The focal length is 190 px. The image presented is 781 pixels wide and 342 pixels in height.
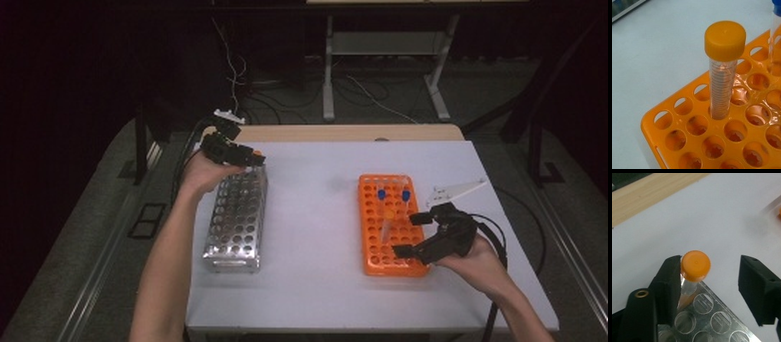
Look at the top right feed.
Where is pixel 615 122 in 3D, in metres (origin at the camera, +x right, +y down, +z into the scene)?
(-0.103, 0.048, 0.226)

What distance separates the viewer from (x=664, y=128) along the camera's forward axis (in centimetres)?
16.8

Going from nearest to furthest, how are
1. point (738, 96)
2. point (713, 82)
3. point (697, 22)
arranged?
point (713, 82) → point (738, 96) → point (697, 22)

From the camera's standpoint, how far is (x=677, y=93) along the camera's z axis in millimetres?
178

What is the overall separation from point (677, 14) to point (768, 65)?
19.1cm

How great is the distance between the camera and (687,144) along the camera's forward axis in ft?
0.497

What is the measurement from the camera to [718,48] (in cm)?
9.4

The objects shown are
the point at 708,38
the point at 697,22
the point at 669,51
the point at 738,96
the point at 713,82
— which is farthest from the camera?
the point at 697,22

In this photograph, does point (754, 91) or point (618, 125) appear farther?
point (618, 125)

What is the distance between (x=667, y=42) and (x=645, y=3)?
11.9 centimetres

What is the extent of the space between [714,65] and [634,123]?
0.156 metres

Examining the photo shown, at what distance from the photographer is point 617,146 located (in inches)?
8.26

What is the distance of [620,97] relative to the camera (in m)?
0.244

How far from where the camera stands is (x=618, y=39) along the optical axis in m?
0.302

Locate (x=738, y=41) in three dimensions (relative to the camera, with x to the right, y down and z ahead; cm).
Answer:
(2.0, -2.1, 9.3)

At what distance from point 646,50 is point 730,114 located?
17.7 cm

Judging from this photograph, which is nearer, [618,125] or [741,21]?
[618,125]

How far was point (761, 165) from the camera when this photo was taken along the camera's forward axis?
140 millimetres

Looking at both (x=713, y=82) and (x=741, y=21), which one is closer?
(x=713, y=82)

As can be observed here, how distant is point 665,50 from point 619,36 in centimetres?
9.7

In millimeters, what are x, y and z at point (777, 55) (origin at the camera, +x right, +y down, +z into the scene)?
(67, -24, 162)

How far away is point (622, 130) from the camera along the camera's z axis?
0.220m

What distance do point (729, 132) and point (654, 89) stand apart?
0.123 meters
